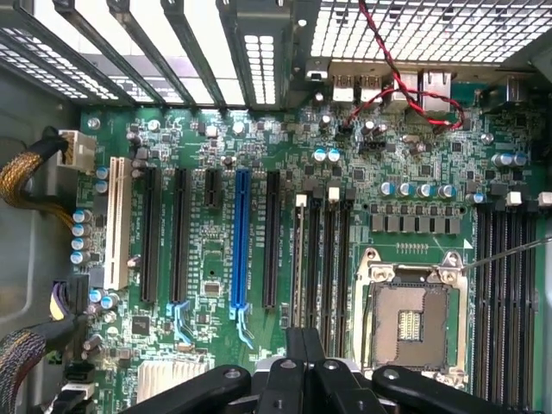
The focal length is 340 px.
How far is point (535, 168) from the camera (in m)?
0.233
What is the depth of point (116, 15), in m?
0.130
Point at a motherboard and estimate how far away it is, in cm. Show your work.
Position in the image: (233, 228)
Endpoints: (73, 252), (521, 243)
Span in pixels = sqrt((521 - 73)^2 + (252 - 243)^2) = 448 px
Physical span ≈ 30.1 cm
Distance = focal length * physical span / span in pixels = 340 * 30.1 / 448 = 22.8 cm
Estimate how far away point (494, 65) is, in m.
0.198
